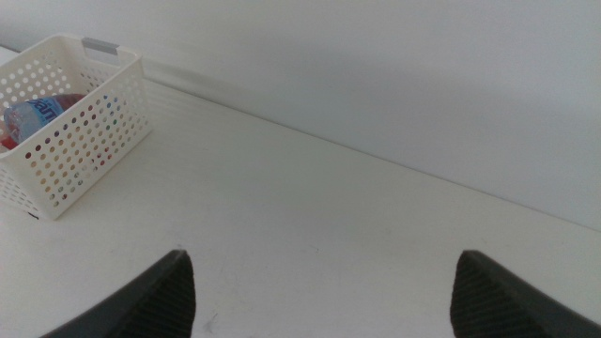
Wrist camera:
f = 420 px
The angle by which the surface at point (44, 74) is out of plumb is 1 degree.
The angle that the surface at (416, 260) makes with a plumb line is 90 degrees.
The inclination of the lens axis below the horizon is 44 degrees.
